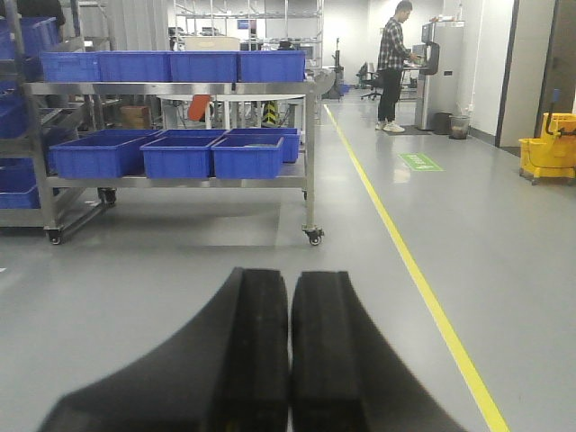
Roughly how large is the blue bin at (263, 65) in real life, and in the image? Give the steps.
True span ≈ 32.7 cm
Edges: (239, 66), (304, 65)
Apparent span = √((304 − 239)² + (66 − 65)²) = 65 px
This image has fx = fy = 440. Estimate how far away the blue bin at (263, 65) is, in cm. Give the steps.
Distance = focal length × true span ÷ apparent span = 440 × 32.7 ÷ 65 = 221.4 cm
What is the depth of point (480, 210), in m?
2.914
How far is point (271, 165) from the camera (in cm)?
224.4
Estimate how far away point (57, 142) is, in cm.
255.9
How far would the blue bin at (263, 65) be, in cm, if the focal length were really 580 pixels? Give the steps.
Distance = focal length × true span ÷ apparent span = 580 × 32.7 ÷ 65 = 291.8 cm
